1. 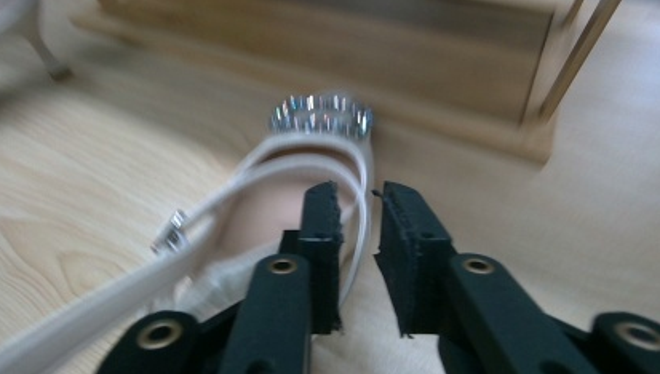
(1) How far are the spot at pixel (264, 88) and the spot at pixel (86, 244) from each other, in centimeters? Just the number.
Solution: 16.4
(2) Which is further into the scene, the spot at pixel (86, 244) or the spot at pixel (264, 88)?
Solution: spot at pixel (264, 88)
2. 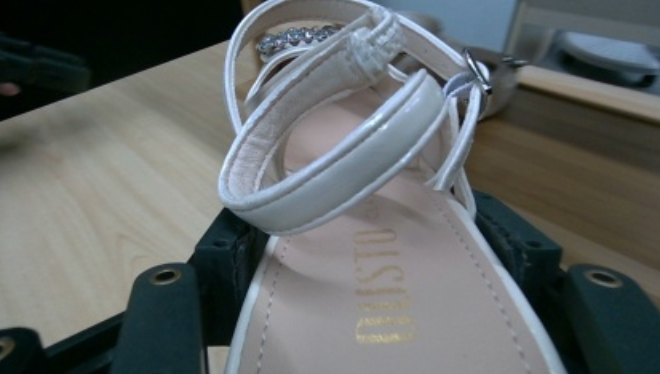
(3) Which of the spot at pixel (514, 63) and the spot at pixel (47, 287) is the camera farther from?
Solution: spot at pixel (514, 63)
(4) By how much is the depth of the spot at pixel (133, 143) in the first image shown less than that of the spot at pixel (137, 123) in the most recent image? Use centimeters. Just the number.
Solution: 12.5
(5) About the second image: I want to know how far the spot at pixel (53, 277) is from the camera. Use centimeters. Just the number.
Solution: 23.3
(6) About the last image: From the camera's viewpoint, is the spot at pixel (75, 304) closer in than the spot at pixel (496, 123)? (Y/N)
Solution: Y
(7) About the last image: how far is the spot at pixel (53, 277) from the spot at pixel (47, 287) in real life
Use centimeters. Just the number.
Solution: 0.7
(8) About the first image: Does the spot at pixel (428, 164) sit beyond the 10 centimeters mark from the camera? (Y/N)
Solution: Y
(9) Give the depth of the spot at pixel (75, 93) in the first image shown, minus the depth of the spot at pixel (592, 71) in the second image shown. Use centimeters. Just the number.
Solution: -121.9
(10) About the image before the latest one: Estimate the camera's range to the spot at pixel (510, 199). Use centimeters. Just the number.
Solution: 20.3
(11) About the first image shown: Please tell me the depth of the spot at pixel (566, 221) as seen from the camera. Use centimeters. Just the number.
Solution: 19.1
